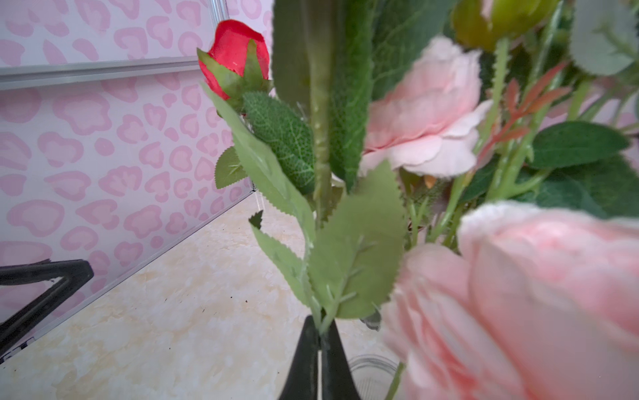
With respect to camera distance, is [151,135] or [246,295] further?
[151,135]

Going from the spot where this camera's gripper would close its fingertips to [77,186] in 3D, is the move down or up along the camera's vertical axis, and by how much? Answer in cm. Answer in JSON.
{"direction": "up", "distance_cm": 7.9}

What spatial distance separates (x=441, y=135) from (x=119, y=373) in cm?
53.5

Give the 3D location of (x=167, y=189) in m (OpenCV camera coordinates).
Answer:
(-0.426, -0.030, 0.636)

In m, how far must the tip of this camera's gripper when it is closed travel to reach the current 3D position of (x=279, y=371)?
0.322

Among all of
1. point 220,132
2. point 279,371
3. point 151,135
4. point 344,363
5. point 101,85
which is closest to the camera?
point 344,363

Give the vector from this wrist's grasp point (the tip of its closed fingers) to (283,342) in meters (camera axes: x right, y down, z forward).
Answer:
(-0.056, 0.174, 0.285)

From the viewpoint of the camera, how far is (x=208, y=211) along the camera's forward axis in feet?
2.500

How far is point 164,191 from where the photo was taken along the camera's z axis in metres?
0.629

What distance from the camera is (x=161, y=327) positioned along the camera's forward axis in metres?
0.415

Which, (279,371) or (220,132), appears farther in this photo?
(220,132)

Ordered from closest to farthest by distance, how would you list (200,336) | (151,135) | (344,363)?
(344,363) < (200,336) < (151,135)

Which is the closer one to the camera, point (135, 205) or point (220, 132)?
point (135, 205)

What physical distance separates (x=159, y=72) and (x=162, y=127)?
4.95 inches

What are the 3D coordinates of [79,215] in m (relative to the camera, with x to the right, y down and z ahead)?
(-0.526, 0.029, 0.492)

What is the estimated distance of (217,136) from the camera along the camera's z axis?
72.8 centimetres

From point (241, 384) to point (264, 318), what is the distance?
3.89 inches

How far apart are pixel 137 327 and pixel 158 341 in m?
0.062

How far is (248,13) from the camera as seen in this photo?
60.6 cm

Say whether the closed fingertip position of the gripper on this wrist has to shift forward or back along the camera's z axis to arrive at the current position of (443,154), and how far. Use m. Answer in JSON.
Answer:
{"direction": "back", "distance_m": 0.017}

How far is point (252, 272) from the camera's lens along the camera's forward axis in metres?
0.509

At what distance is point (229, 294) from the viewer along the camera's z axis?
46.5 cm

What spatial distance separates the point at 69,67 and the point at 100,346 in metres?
0.477

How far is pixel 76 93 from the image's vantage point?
0.448 m

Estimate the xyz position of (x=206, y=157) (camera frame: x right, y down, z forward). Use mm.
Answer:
(-353, -131, 714)

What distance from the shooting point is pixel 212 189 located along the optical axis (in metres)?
0.759

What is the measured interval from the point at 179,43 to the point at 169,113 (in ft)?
0.556
